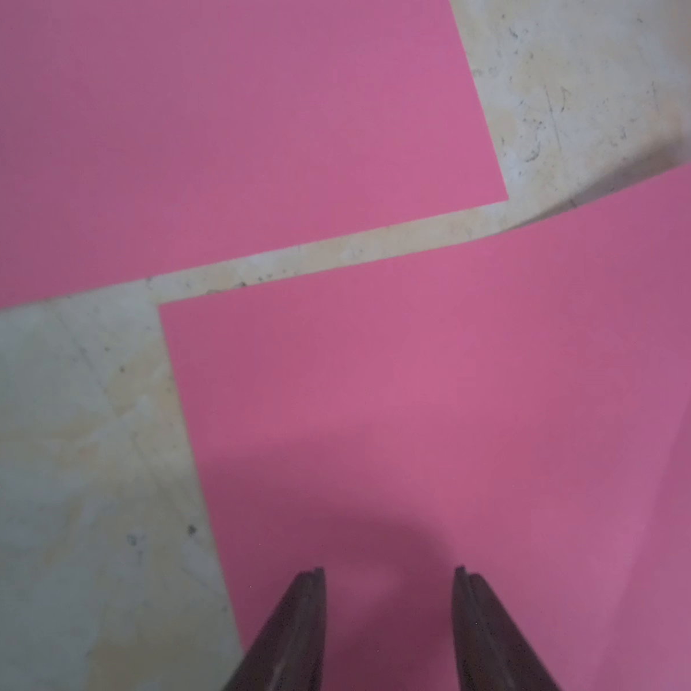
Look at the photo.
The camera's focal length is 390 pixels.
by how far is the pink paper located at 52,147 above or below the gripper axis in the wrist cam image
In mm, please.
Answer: up 89
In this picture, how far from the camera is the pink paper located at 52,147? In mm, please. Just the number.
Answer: 87
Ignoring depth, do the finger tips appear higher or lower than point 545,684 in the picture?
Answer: higher
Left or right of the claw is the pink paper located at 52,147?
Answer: left
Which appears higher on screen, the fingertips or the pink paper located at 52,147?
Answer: the pink paper located at 52,147
